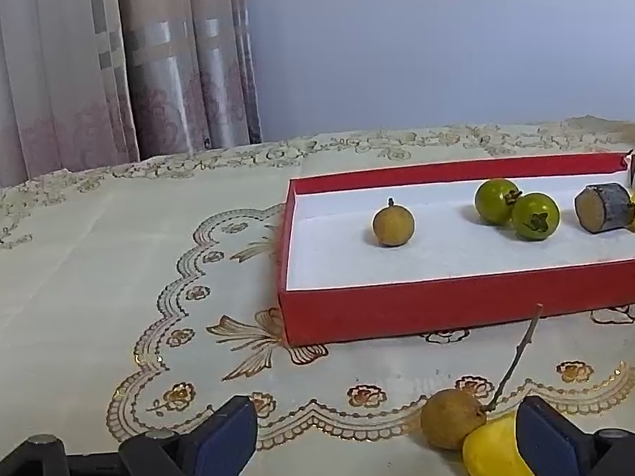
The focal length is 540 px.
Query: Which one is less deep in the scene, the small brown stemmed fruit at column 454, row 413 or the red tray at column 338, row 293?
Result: the small brown stemmed fruit
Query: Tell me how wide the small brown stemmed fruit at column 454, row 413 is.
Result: ~2.7 centimeters
